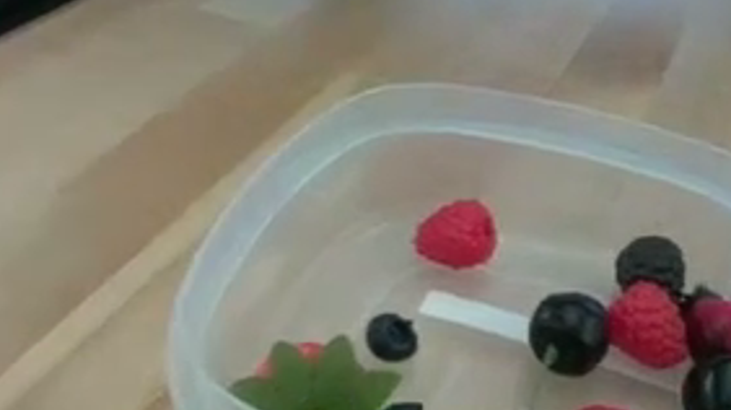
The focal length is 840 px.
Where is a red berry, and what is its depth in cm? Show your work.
Position in the image: (460, 229)
Opposite edges: (416, 234), (496, 234)
Size in pixels = 496 − 416 = 80 px
True size ≈ 2.8 cm
Distance = focal length × true size / size in pixels = 840 × 2.8 / 80 = 29.4 cm
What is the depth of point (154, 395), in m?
0.235
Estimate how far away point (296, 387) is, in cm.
20.6
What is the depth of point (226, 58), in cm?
38.7
